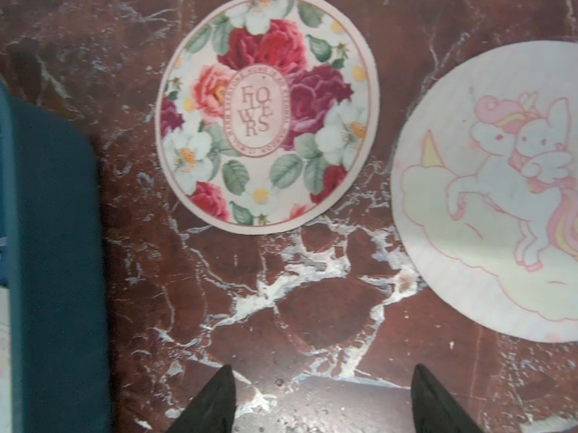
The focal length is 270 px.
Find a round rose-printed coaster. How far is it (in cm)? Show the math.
Location: (268, 103)
Endpoints: (157, 113), (378, 113)
Size in pixels = 378 − 157 = 221 px
Real size ≈ 17.9 cm
Depth = focal length × real size / size in pixels = 270 × 17.9 / 221 = 21.9 cm
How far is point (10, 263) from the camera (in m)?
0.15
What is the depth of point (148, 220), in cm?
22.0
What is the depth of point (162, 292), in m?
0.21
